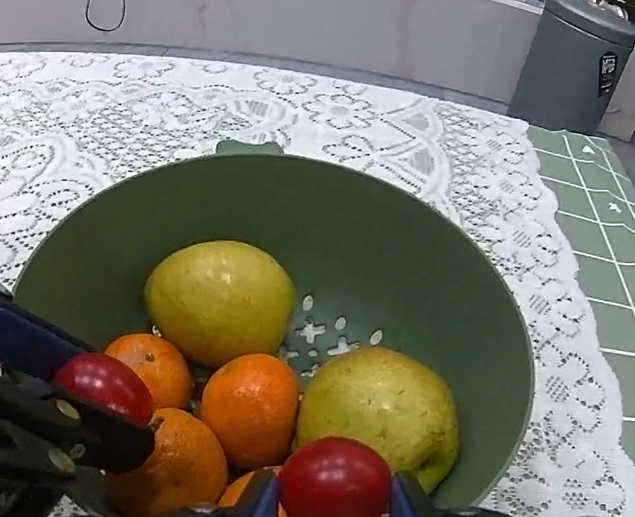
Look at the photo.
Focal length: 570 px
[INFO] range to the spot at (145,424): 6.7 inches
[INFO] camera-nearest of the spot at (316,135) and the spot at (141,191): the spot at (141,191)
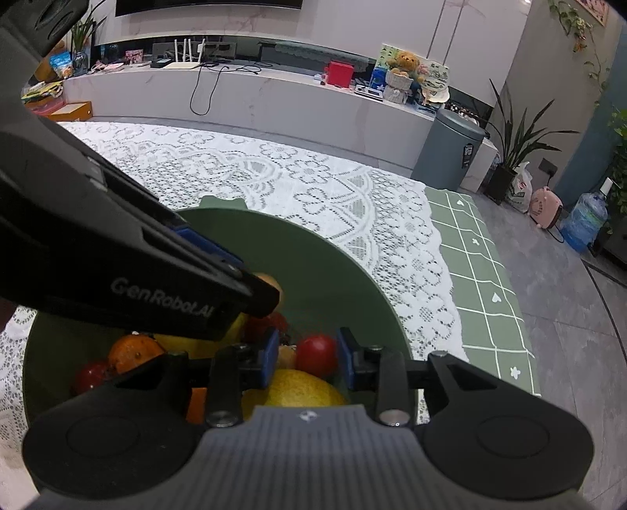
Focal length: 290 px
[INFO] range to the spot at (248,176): 14.3 inches
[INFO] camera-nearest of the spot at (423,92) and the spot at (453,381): the spot at (453,381)
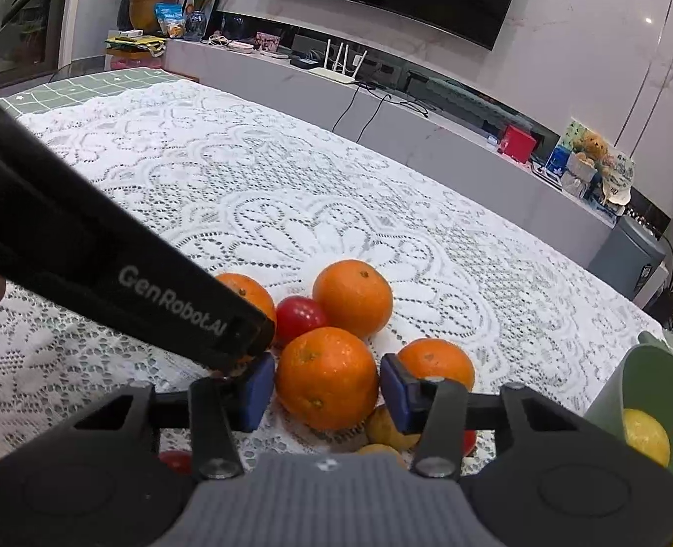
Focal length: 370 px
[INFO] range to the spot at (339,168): 16.3 inches
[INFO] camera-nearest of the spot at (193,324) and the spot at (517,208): the spot at (193,324)
